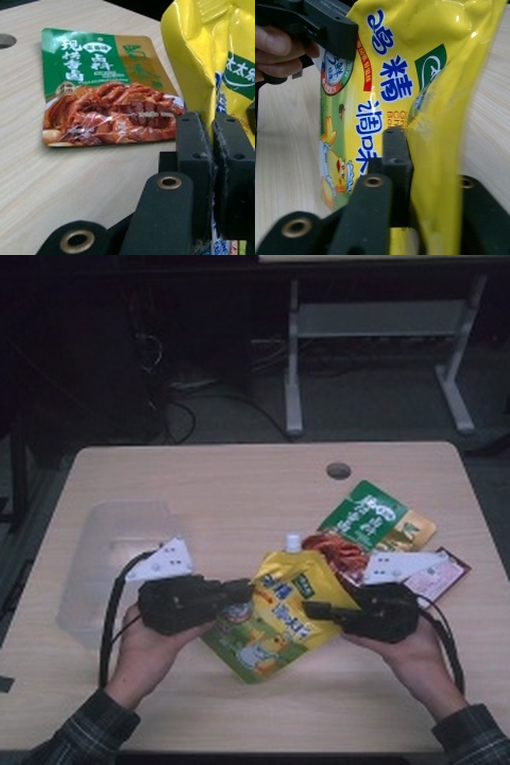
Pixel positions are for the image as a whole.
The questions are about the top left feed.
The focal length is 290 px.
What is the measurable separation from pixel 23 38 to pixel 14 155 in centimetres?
23.1

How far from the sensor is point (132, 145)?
0.304m

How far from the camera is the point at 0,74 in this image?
0.383 metres

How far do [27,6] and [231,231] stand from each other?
1.827 feet

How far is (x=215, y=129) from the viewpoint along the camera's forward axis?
9.4cm

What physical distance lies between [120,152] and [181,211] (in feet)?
0.782

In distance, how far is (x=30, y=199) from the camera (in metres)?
0.255

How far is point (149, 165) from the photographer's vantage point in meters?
0.285

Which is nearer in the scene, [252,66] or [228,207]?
[228,207]

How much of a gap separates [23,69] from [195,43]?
0.318m

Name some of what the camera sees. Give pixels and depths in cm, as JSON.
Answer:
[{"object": "yellow pouch", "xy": [244, 43], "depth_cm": 15.3}]

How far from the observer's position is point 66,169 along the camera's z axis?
27.8 cm

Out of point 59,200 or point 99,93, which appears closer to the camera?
point 59,200

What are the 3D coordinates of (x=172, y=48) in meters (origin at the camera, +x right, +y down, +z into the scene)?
(0.020, -0.034, 0.125)

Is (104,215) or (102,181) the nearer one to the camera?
(104,215)

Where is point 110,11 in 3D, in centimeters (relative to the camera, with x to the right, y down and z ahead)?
(-3.0, -22.1, 55.8)

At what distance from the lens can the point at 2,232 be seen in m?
0.234

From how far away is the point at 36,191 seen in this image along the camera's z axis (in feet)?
0.857
